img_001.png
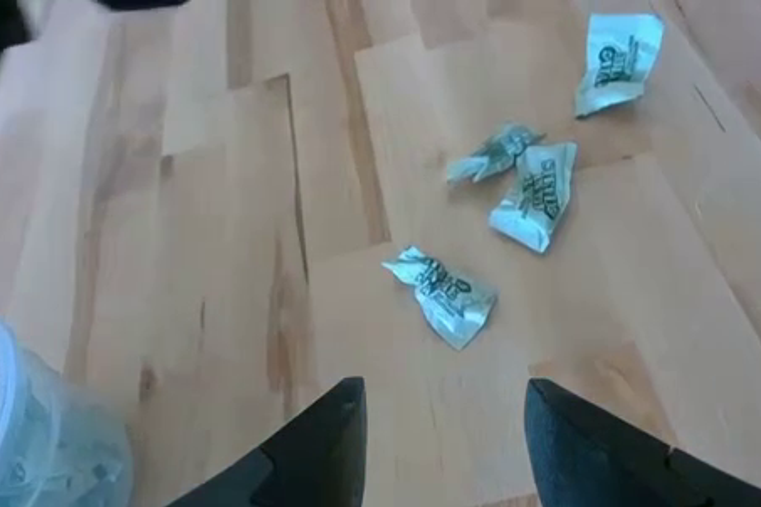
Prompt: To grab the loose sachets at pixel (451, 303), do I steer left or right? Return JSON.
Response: {"value": "right"}

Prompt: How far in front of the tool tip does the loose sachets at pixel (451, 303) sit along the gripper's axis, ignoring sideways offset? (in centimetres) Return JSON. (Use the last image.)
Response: {"value_cm": 12.2}

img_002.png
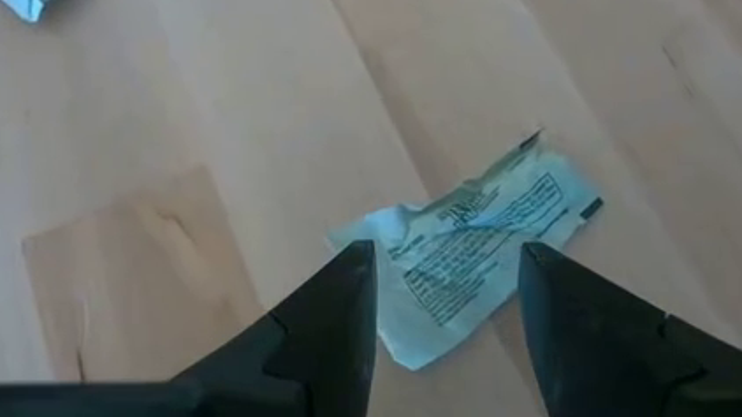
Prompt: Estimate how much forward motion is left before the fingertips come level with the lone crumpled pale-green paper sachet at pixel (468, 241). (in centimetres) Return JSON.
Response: {"value_cm": 1.6}

